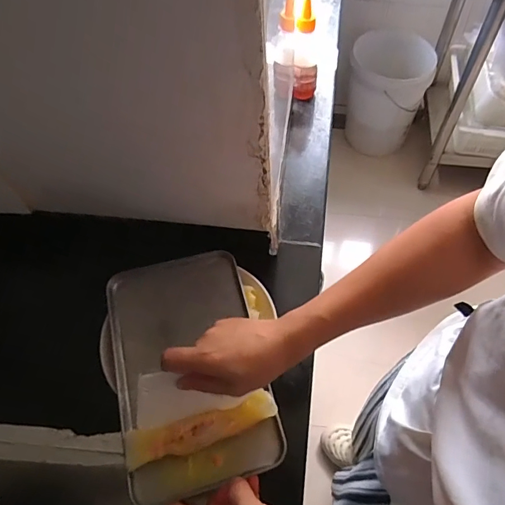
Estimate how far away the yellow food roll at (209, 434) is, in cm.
41.1
